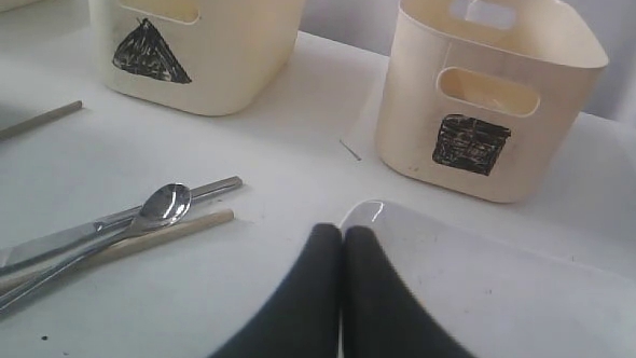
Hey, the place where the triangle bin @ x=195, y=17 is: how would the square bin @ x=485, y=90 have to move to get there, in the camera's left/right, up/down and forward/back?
left by 25.1 centimeters, then up by 6.6 centimeters, then forward by 2.9 centimeters
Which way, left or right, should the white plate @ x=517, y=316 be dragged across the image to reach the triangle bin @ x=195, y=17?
left
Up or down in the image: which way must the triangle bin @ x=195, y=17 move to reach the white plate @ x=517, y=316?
down
